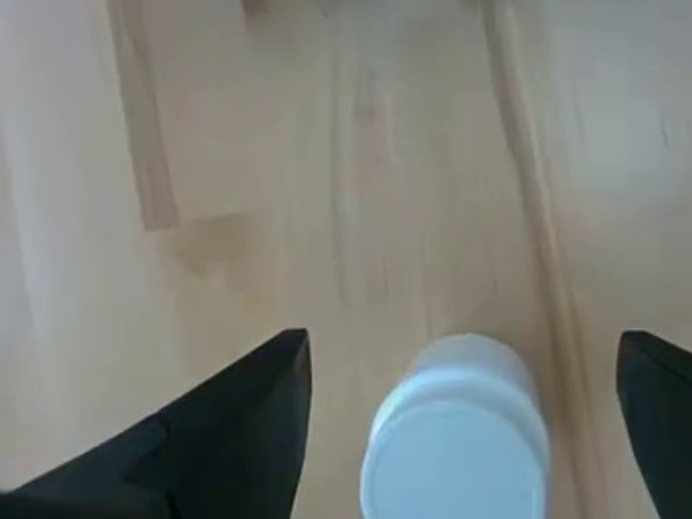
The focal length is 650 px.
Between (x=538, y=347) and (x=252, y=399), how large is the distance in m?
0.133

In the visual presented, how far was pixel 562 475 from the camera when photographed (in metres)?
0.196

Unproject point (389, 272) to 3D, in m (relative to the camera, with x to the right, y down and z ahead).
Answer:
(0.014, 0.004, 0.200)

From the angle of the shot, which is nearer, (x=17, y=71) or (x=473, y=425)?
(x=473, y=425)

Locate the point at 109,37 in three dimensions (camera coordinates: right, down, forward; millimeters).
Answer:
(-78, -74, 221)

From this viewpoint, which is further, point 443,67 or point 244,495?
point 443,67

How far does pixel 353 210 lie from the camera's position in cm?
20.2

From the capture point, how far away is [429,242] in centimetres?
19.7

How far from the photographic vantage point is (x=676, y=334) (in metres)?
0.185

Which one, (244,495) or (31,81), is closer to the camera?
(244,495)

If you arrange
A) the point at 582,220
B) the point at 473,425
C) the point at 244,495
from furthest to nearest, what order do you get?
the point at 582,220 > the point at 473,425 > the point at 244,495

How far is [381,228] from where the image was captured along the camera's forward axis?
0.658 feet

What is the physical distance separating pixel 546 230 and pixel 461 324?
0.038 m

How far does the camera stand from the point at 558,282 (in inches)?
7.47

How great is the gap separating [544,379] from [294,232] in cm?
8.9

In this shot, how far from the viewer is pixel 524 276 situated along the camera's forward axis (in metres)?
0.192

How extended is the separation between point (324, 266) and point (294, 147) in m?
0.038

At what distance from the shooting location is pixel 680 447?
0.268ft

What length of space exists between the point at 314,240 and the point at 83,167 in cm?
8.2

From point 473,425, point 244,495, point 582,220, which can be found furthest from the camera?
point 582,220

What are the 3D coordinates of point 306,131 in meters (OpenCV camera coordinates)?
(-0.012, -0.040, 0.205)

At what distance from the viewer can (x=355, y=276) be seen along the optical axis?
203mm

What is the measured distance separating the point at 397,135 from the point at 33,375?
14.7 cm
